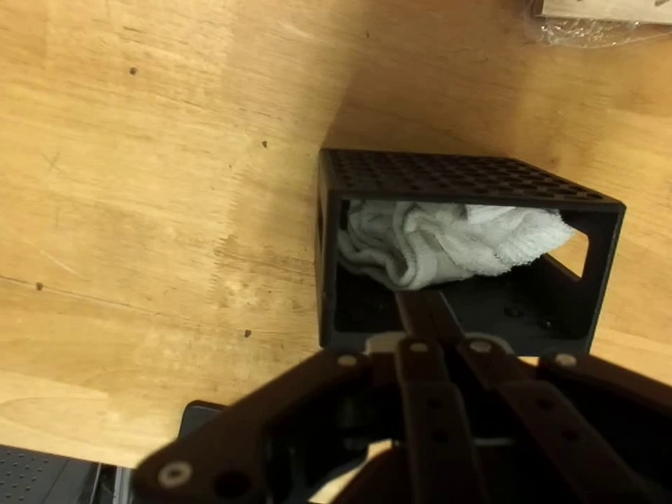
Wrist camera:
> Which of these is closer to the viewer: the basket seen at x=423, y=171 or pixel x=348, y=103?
The basket seen at x=423, y=171
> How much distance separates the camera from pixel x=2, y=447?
1053 mm
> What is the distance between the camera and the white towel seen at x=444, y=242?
294 mm
